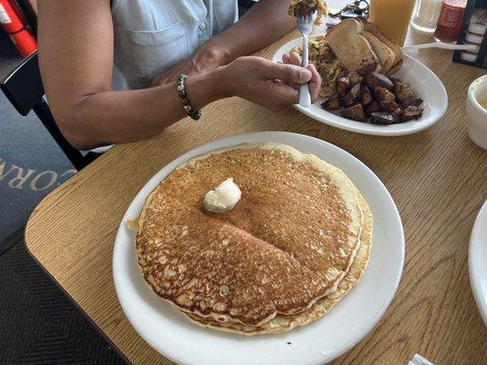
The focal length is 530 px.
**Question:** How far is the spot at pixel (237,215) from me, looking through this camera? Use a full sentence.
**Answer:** The estimated depth of the spot at pixel (237,215) from the camera is 54.9 centimetres.

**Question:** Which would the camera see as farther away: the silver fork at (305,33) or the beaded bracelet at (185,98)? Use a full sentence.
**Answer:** Comparing the silver fork at (305,33) with the beaded bracelet at (185,98), the object at greater depth is the silver fork.

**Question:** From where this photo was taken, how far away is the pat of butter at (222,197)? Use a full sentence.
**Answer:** The pat of butter at (222,197) is at a depth of 54.6 centimetres.

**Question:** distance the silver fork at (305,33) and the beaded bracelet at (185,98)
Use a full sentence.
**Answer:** The real-world distance between the silver fork at (305,33) and the beaded bracelet at (185,98) is approximately 21.8 centimetres.

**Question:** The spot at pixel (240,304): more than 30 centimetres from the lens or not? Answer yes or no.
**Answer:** yes

